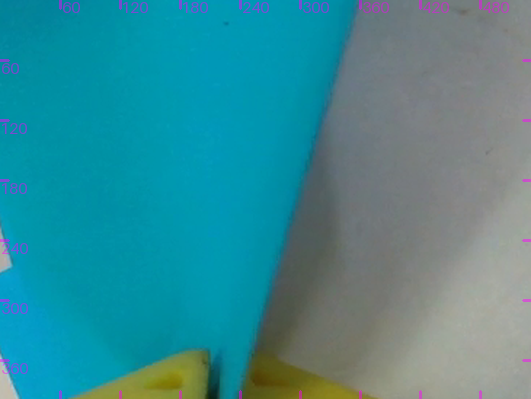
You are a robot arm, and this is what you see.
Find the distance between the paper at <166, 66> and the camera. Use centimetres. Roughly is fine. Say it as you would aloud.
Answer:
Ten centimetres.
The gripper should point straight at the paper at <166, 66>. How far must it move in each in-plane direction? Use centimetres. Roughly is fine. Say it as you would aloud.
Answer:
Left one centimetre, up four centimetres.
